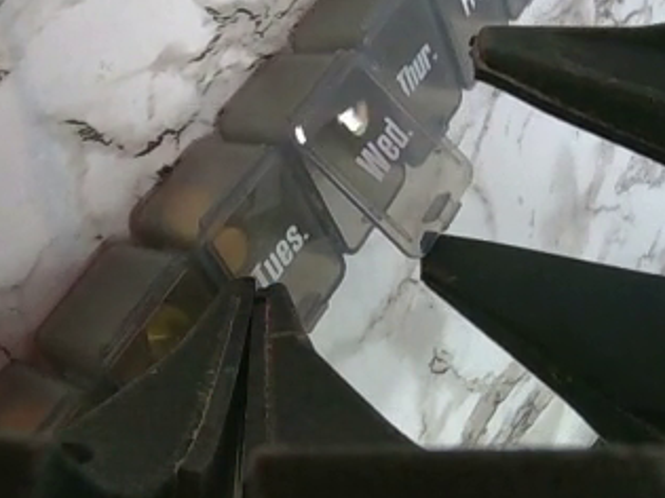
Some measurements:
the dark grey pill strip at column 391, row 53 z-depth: 181 mm
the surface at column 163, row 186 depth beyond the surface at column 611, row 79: 34 mm
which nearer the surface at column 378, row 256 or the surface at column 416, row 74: the surface at column 416, row 74
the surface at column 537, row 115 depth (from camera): 293 mm
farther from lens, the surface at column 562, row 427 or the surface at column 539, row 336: the surface at column 562, row 427
